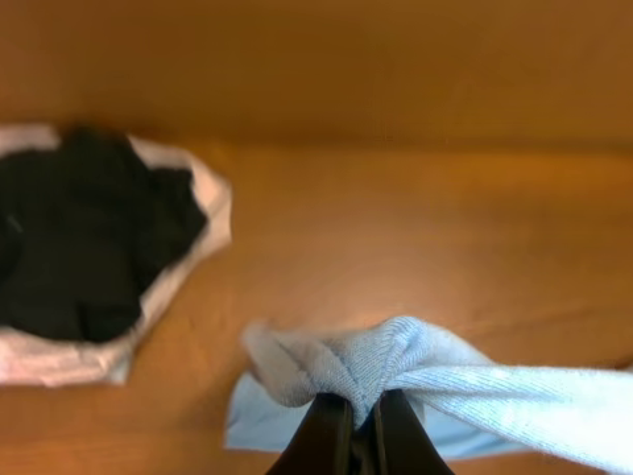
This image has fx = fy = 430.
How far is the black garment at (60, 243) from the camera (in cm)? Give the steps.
Physical span ~ 19.8 cm
Edges: (1, 325), (131, 147)
Span in the image = sqrt((131 - 1)**2 + (325 - 147)**2) = 220 px
Distance = focal length * physical span / span in the image = 430 * 19.8 / 220 = 38.7 cm
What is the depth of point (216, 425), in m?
0.470
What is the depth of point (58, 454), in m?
0.437
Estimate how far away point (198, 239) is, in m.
0.494
